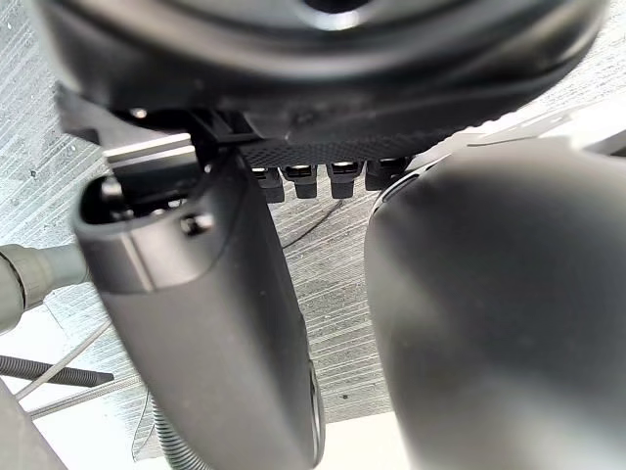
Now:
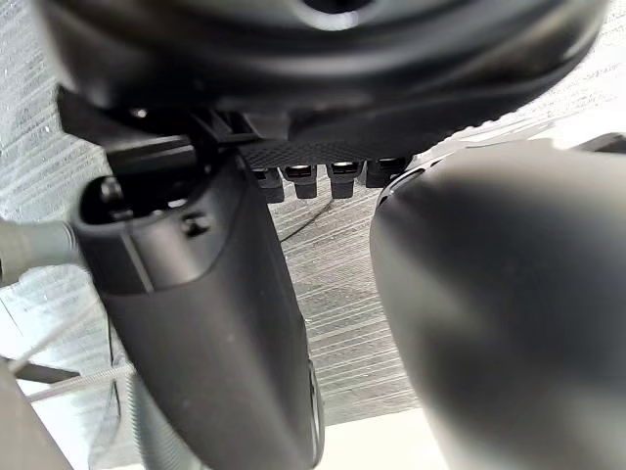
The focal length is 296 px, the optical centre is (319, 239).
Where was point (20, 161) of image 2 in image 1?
[52, 179]
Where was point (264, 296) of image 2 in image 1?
on the gripper
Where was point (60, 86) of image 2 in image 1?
on the gripper
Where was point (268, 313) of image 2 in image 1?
on the gripper
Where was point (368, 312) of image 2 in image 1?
hidden
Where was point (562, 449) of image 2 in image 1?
out of view
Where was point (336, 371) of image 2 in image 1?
[359, 365]
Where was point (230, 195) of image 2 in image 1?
on the gripper
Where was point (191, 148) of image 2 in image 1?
on the gripper
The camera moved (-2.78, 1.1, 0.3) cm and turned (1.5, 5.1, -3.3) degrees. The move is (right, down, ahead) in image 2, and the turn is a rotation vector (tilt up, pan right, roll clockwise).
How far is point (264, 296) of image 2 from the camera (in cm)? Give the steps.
In image 1: it moves with the camera, so can't triangulate
Depth ≈ 6.8 cm
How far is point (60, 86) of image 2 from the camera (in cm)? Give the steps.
In image 1: it moves with the camera, so can't triangulate
Depth ≈ 4.7 cm
